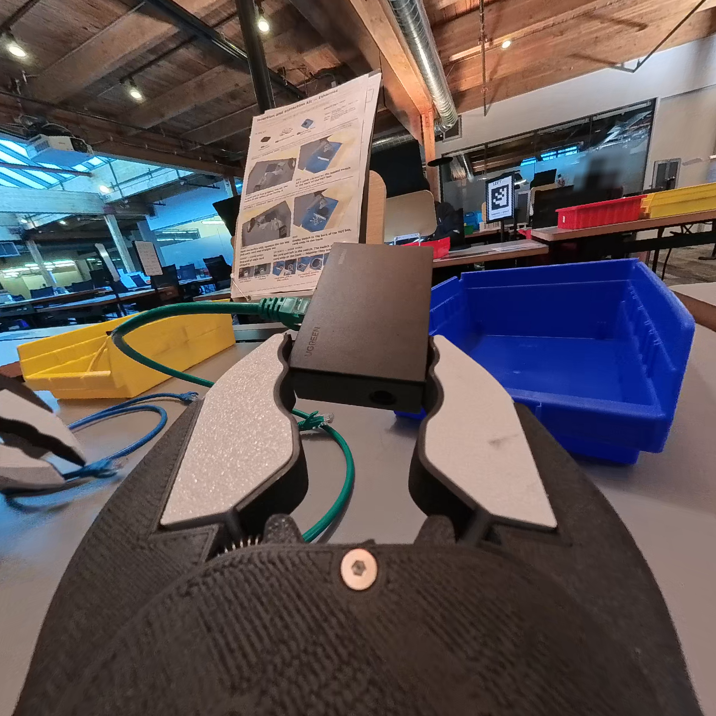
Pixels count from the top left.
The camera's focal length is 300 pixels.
Q1. How far does the spot at pixel 695,576 lie from the point of view of this shot? (in meters) Digits only.
A1. 0.143

Q2. Is it the case that the spot at pixel 526,28 is closer to the camera than the spot at pixel 100,404?
A2. no

Q3. How far away does the spot at pixel 384,512 sit from the point where this was shot? (in meters) Digits only.
A3. 0.205

